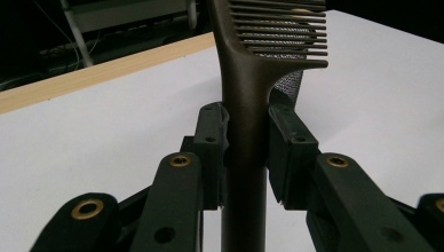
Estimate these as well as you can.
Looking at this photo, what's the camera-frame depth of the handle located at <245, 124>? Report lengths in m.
It's 0.100 metres away.
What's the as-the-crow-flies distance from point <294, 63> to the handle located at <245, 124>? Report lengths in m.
My estimate is 0.033 metres.
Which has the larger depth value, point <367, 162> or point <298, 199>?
Point <367, 162> is more distant.
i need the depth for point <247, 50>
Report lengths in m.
Roughly 0.102 metres.
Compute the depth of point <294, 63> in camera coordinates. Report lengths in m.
About 0.103 metres from the camera.
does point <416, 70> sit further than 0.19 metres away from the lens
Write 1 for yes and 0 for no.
1
